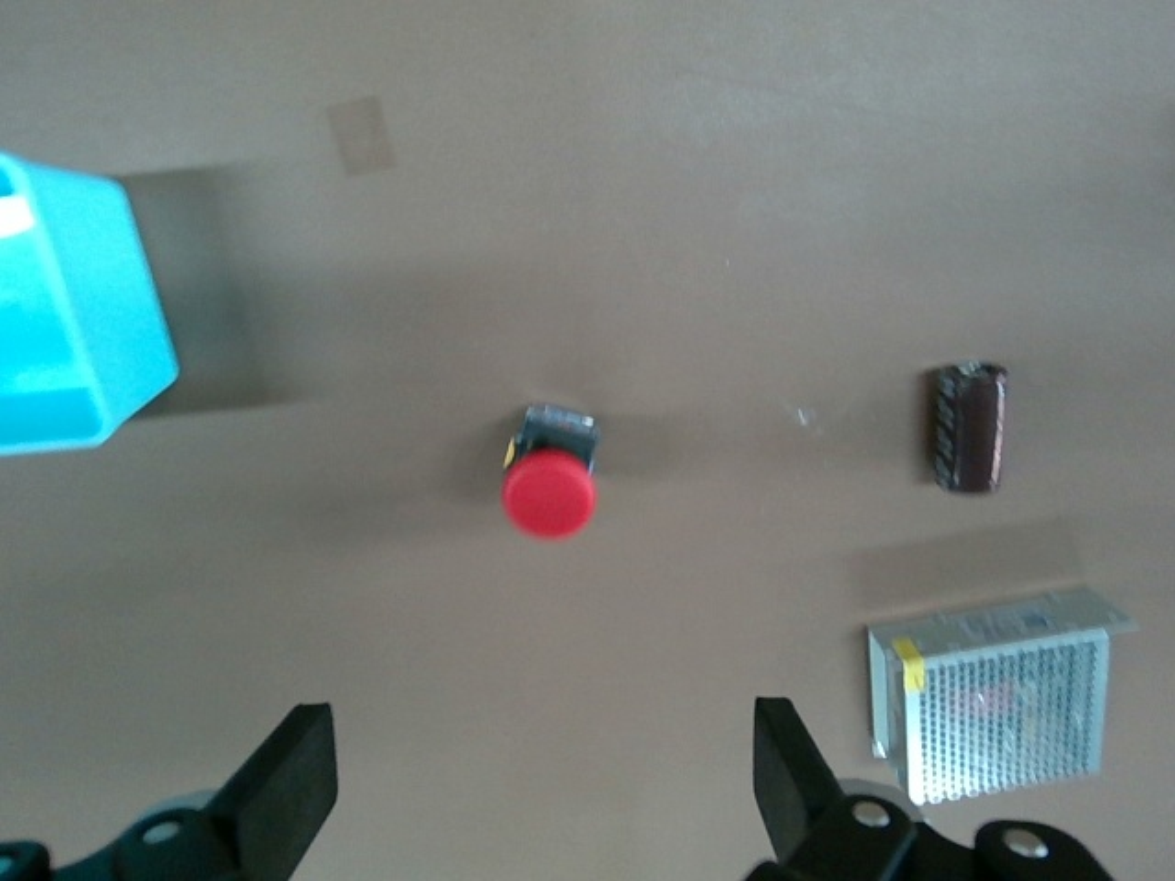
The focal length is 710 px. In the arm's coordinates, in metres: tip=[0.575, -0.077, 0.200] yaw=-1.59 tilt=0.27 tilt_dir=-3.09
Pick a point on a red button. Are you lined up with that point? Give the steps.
Red button: pixel (549, 481)
Going straight down, the gripper lands at: (560, 487)
Error right in the picture ≈ -0.004 m
Error up in the picture ≈ 0.003 m
Picture right, in the arm's axes = (cos(yaw), sin(yaw)) = (cos(-1.59), sin(-1.59)) = (-0.019, -1.000)
Picture up, in the arm's axes = (-sin(yaw), cos(yaw)) = (1.000, -0.019)
Move = error right × picture right + error up × picture up = -0.004 × (-0.019, -1.000) + 0.003 × (1.000, -0.019) = (0.003, 0.004) m
New position = tip + move = (0.575, -0.077) + (0.003, 0.004) = (0.578, -0.073) m
Length of the move = √(0.003² + 0.004²) = 0.005 m
Lined up (within 0.02 m)? 0.005 < 0.02, so yes
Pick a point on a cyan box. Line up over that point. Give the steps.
Cyan box: pixel (85, 305)
Going straight down, the gripper lands at: (560, 487)
Error right in the picture ≈ -0.182 m
Error up in the picture ≈ 0.076 m
Picture right, in the arm's axes = (cos(yaw), sin(yaw)) = (cos(-1.59), sin(-1.59)) = (-0.019, -1.000)
Picture up, in the arm's axes = (-sin(yaw), cos(yaw)) = (1.000, -0.019)
Move = error right × picture right + error up × picture up = -0.182 × (-0.019, -1.000) + 0.076 × (1.000, -0.019) = (0.079, 0.181) m
New position = tip + move = (0.575, -0.077) + (0.079, 0.181) = (0.654, 0.104) m
Length of the move = √(0.079² + 0.181²) = 0.197 m
Lined up before the move (within 0.02 m)? 0.197 ≥ 0.02, so no
